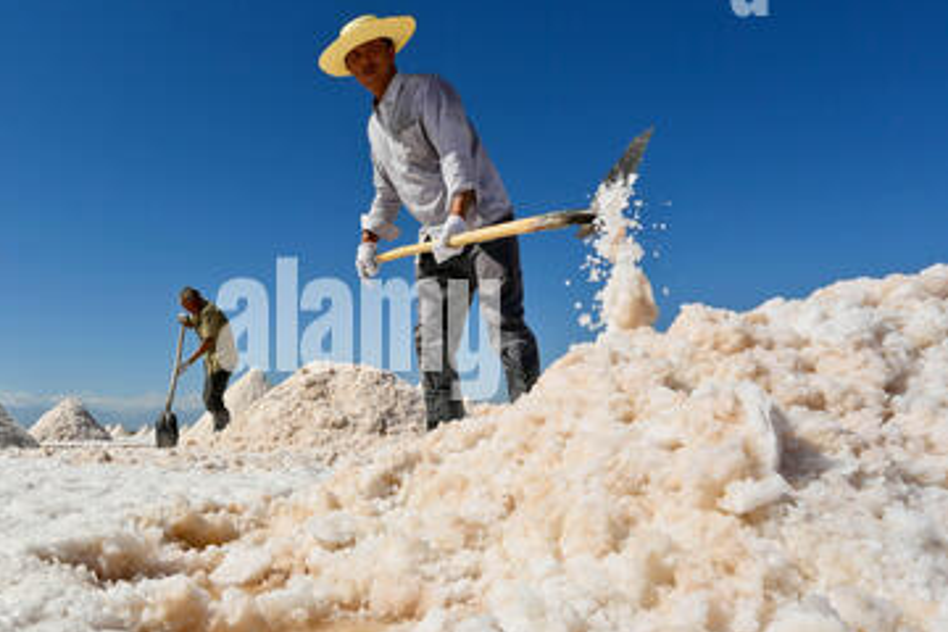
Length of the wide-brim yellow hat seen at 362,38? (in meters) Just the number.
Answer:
0.43
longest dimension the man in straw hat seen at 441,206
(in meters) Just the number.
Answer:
1.69
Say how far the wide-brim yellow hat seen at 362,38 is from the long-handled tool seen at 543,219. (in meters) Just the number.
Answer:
1.10
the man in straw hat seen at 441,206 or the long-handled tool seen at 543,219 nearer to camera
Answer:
long-handled tool
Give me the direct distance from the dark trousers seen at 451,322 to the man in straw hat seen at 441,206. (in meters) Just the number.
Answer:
0.50
